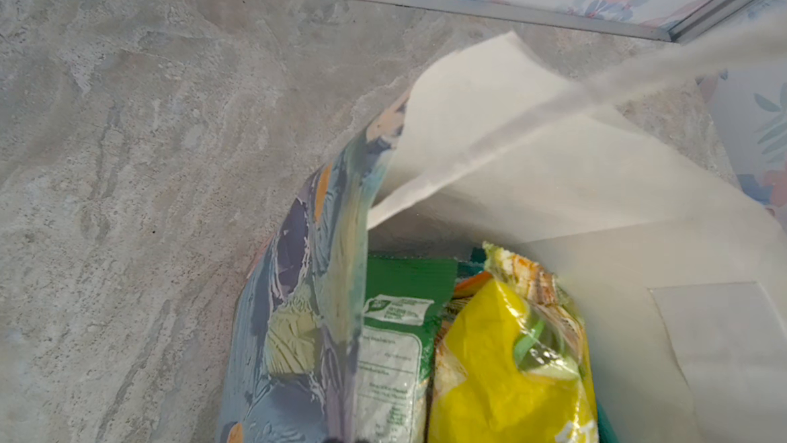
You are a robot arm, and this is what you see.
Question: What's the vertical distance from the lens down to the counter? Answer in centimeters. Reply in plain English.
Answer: The camera is at 34.1 cm.

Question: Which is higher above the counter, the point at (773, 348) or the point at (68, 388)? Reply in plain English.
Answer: The point at (773, 348) is higher.

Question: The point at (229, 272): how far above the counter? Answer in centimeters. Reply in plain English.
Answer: It's 0.0 cm up.

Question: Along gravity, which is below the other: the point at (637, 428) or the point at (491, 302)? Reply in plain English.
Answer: The point at (637, 428) is lower.

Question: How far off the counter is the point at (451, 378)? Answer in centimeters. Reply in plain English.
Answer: Its height is 20.5 cm.

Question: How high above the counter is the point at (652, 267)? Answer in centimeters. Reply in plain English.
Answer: It's 22.3 cm up.

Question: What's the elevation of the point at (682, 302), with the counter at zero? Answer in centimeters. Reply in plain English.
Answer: It's 22.3 cm up.

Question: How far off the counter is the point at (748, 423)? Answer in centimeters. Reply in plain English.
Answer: It's 22.3 cm up.

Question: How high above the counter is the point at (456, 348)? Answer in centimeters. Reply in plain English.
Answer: Its height is 20.8 cm.

